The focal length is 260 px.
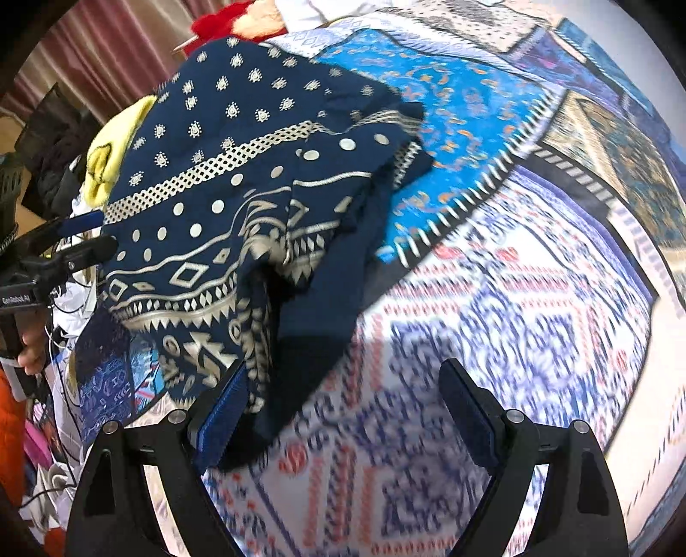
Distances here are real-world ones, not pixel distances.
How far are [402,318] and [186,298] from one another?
0.12 m

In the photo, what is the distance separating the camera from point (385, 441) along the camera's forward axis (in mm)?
103

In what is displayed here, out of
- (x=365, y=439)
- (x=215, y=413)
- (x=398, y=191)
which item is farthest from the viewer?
(x=398, y=191)

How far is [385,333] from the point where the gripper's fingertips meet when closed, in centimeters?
2.3

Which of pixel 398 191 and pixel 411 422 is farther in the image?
pixel 398 191

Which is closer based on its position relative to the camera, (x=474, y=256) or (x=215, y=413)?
(x=215, y=413)

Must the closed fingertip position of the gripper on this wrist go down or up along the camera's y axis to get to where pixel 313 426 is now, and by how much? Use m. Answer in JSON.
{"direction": "down", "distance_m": 0.028}

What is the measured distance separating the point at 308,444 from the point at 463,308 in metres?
0.10

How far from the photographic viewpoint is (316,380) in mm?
122

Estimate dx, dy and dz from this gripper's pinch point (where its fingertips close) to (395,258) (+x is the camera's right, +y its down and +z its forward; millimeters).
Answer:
(28, -54, 25)

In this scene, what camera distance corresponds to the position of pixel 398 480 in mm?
92

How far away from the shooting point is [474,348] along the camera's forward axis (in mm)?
118

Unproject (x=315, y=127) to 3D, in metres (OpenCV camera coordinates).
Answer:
(-0.018, -0.096, 0.135)

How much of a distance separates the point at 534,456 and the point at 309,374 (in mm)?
102

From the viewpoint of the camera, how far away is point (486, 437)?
0.213 ft

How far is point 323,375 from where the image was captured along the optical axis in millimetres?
123

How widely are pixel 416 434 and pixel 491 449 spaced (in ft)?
0.15

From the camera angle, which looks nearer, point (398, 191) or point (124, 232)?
point (124, 232)

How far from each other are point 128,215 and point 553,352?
270mm

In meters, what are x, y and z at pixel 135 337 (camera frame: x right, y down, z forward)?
(-0.215, 0.051, 0.202)

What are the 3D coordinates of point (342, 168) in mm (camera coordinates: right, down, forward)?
(-2, -61, 124)

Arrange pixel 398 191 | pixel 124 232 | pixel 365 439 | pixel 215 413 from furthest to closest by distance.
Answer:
1. pixel 398 191
2. pixel 124 232
3. pixel 365 439
4. pixel 215 413

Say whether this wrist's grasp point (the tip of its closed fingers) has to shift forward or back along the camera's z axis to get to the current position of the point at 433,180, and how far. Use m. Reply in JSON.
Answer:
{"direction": "forward", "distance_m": 0.057}

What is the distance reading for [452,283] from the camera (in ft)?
0.45

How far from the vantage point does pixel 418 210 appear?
6.82 inches

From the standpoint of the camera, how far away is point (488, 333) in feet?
0.39
